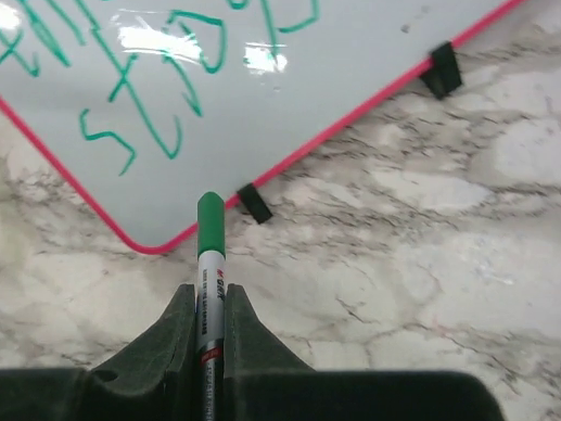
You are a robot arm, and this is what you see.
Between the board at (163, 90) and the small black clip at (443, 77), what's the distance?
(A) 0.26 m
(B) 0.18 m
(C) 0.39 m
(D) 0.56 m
B
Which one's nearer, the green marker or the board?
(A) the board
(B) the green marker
B
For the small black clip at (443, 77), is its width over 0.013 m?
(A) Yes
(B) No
A
